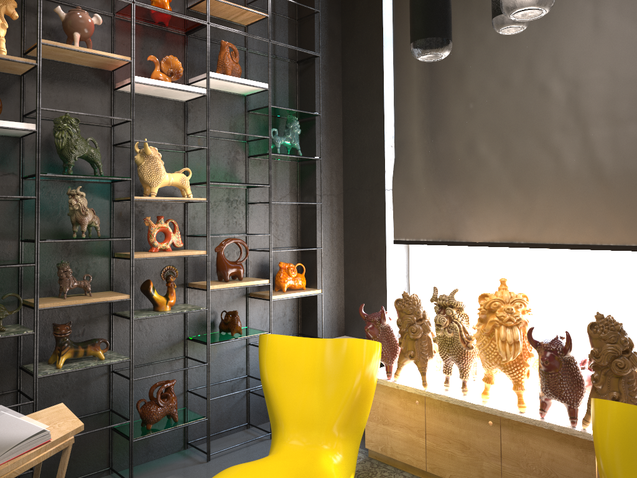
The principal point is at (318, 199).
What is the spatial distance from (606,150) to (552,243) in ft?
1.98

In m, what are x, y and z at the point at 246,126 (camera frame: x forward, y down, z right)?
(4.00, -0.53, -0.52)

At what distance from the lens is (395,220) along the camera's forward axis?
159 inches

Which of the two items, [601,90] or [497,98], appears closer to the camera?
[601,90]

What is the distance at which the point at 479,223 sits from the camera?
3528mm

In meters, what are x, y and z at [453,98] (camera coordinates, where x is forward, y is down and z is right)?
(3.68, -0.68, 0.90)

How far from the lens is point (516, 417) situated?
2665 mm

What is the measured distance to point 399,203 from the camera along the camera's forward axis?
4016mm

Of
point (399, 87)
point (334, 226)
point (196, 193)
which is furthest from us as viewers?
point (334, 226)

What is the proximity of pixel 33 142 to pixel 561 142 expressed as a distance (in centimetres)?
297

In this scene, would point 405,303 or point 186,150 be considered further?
point 186,150

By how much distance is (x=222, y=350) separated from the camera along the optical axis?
3802 millimetres

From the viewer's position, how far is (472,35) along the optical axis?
3.60 meters

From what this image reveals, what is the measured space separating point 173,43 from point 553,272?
9.39ft

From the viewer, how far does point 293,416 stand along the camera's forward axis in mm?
2712

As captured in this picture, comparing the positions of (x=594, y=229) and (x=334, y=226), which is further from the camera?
(x=334, y=226)

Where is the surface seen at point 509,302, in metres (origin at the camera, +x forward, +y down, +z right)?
(2.69, 0.51, 0.93)

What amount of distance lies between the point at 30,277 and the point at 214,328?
1.25 metres

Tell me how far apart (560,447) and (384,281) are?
1.76m

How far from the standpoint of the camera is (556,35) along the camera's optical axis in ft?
10.6

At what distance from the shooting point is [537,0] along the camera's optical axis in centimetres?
1964

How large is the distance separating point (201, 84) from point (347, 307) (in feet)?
6.69

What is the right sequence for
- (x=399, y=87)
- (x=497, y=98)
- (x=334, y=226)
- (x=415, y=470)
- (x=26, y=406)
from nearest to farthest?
(x=26, y=406)
(x=415, y=470)
(x=497, y=98)
(x=399, y=87)
(x=334, y=226)
